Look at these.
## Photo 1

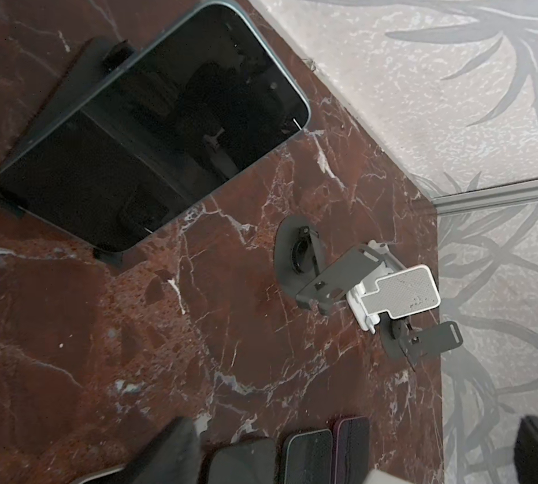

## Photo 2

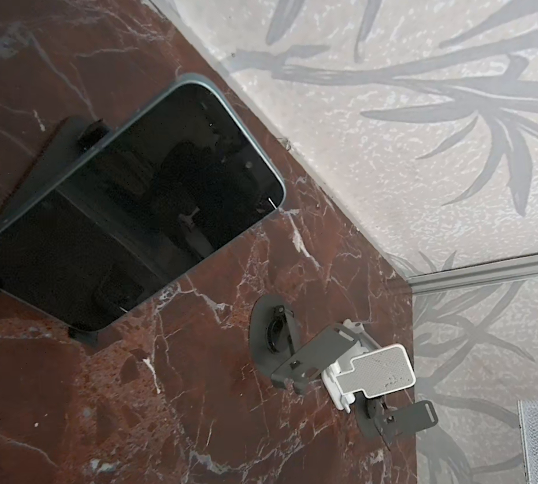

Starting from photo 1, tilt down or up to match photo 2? up
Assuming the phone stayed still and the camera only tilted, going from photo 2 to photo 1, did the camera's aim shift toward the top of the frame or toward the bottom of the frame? toward the bottom of the frame
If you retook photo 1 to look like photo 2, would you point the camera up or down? up
